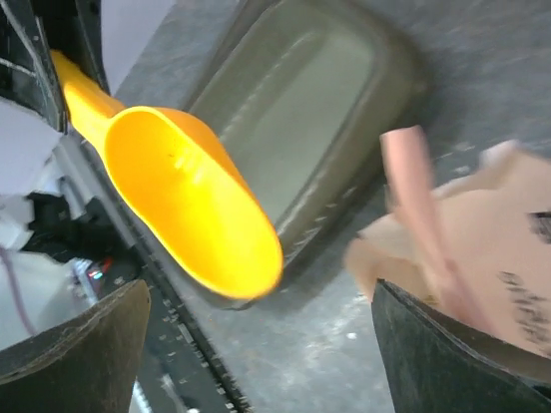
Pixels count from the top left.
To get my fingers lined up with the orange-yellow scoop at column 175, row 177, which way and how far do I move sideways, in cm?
4.3 centimeters to the left
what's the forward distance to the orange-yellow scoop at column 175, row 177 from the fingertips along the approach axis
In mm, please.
84 millimeters
